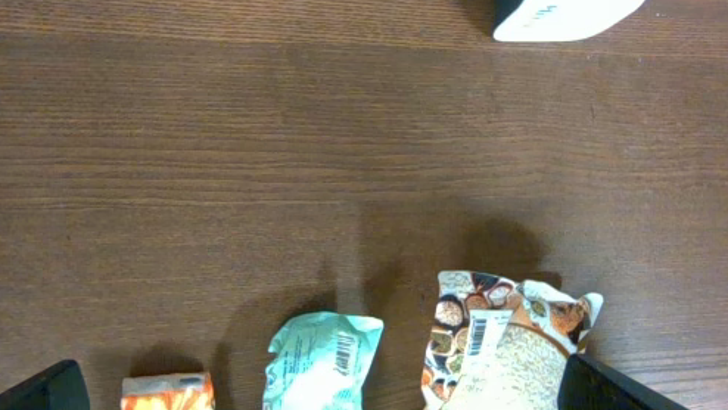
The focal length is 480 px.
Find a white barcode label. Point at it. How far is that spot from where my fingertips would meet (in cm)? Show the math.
Where the fingertips would meet: at (323, 384), depth ≈ 9.5 cm
White barcode label: at (488, 319), depth ≈ 30.5 cm
Forward = object depth - fingertip depth = 30.5 - 9.5 = 21.0 cm
Right of the fingertips ≈ 10.3 cm
Down from the fingertips ≈ 3.3 cm
Total distance = √(forward² + right² + down²) = √(21.0² + 10.3² + 3.3²) = 23.6 cm
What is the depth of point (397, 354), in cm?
33.8
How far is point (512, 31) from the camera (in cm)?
33.0
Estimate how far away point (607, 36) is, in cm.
36.7
